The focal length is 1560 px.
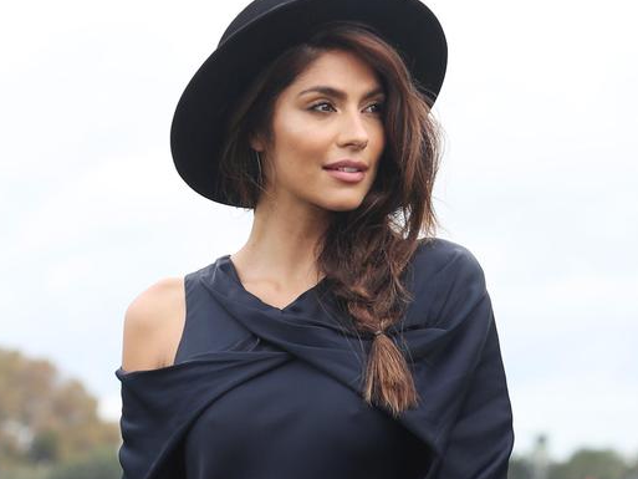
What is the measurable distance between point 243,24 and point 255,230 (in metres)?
0.52

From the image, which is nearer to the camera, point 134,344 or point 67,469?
point 134,344

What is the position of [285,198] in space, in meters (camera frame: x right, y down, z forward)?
(-0.08, -0.10, 3.83)

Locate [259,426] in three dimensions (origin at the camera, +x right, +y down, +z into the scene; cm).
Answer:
(-14, 42, 353)

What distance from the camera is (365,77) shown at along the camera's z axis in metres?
3.67

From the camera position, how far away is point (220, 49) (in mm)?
3779

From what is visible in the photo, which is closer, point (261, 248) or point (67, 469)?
point (261, 248)

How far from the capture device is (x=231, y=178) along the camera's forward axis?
3.99m

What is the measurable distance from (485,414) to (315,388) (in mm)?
391

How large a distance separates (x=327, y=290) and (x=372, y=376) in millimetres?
336

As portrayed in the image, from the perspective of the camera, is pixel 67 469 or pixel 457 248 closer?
pixel 457 248

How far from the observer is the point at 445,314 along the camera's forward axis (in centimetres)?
363

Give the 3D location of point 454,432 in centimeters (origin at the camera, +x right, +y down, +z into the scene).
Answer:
(30, 43, 350)

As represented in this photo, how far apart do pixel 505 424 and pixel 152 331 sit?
0.95 m

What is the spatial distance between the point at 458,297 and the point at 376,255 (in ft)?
0.76

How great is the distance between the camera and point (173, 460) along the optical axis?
3730 millimetres

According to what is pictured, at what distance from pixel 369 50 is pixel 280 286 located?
619 millimetres

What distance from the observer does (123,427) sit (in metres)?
3.88

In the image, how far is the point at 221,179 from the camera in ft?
13.3

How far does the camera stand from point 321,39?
146 inches

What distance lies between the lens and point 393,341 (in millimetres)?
3569
